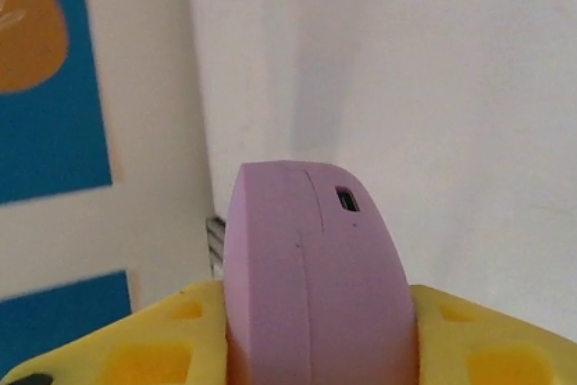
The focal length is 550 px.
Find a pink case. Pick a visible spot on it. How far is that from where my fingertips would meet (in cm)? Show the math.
Where the fingertips would meet: pixel (324, 314), depth: about 9.4 cm
Pink case: pixel (321, 314), depth: about 7.4 cm
Forward = object depth - fingertip depth = 7.4 - 9.4 = -2.0 cm
Right of the fingertips: about -0.1 cm
Down from the fingertips: about -0.7 cm
Straight-line distance = sqrt(forward^2 + right^2 + down^2) = sqrt((-2.0)^2 + (-0.1)^2 + (-0.7)^2) = 2.1 cm
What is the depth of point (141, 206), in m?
0.782
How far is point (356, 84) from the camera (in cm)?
37.8
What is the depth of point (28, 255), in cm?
72.1
